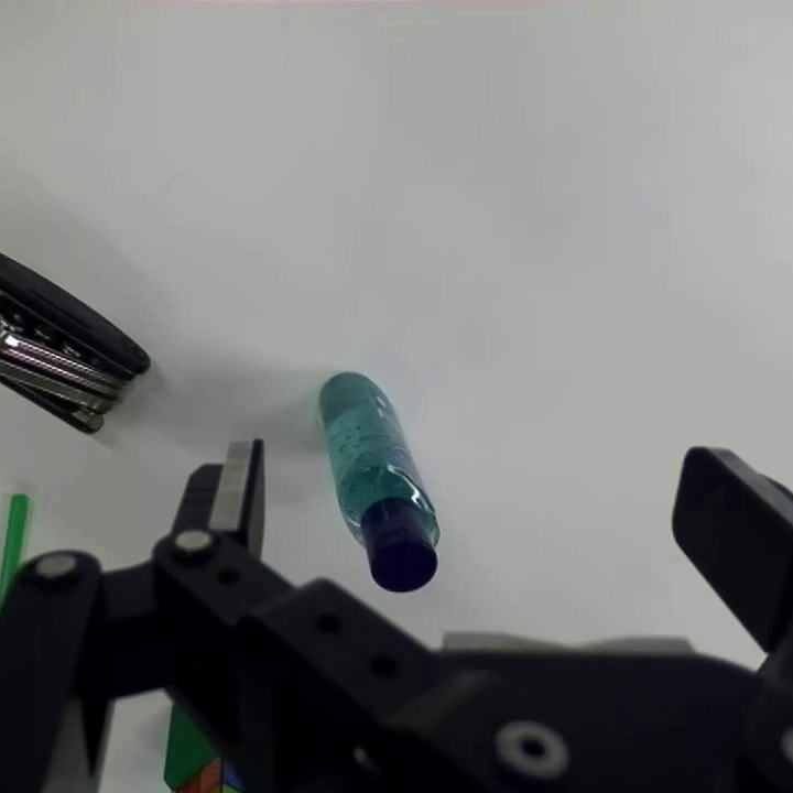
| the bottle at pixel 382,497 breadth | 3.1 cm |
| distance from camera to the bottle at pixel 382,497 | 27.4 cm |
